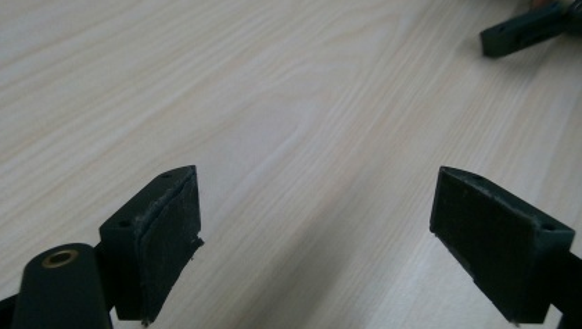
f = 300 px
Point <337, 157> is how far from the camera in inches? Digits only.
6.4
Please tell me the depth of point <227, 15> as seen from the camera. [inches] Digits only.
7.9
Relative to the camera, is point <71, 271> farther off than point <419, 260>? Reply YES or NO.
NO
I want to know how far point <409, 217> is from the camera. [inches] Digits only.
6.0
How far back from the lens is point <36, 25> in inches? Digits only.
6.9
